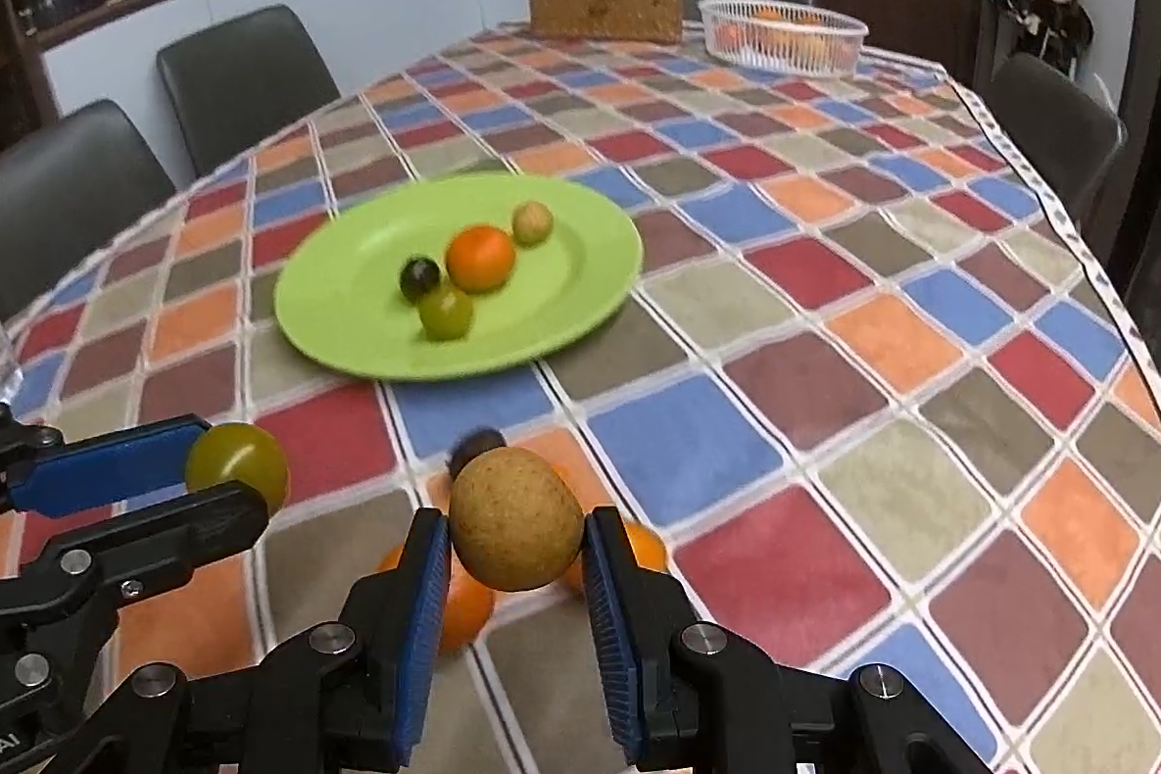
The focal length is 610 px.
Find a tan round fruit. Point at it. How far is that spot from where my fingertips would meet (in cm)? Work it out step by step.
Where the fingertips would meet: at (521, 528), depth ≈ 12.9 cm
Tan round fruit: at (517, 520), depth ≈ 11.1 cm
Forward = object depth - fingertip depth = 11.1 - 12.9 = -1.8 cm
Right of the fingertips ≈ -0.1 cm
Down from the fingertips ≈ -0.7 cm
Straight-line distance = sqrt(forward^2 + right^2 + down^2) = sqrt((-1.8)^2 + (-0.1)^2 + (-0.7)^2) = 1.9 cm
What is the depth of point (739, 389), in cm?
27.4
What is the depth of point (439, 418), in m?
0.279
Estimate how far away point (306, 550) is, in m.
0.229
